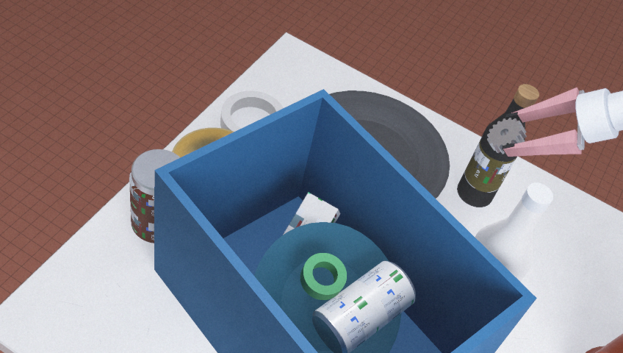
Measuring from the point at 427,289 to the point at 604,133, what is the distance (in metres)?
0.297

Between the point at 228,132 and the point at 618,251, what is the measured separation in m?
0.640

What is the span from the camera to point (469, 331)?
38.65 inches

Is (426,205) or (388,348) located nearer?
(426,205)

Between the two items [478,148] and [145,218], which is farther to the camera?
[478,148]

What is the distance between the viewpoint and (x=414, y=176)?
1241 mm

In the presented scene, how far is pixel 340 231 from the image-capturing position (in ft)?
3.327

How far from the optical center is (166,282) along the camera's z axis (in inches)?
41.25

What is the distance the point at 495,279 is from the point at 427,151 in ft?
1.347

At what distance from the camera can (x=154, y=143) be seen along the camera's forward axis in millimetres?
2349

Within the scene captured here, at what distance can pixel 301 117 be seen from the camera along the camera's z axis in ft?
3.328

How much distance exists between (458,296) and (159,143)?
5.077ft

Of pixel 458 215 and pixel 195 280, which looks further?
pixel 458 215

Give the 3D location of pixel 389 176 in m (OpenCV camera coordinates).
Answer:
(0.098, 0.000, 0.972)

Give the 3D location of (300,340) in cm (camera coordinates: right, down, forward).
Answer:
(-1.2, 16.8, 79.1)

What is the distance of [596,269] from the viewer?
118.9 centimetres

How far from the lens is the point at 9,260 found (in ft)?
6.647
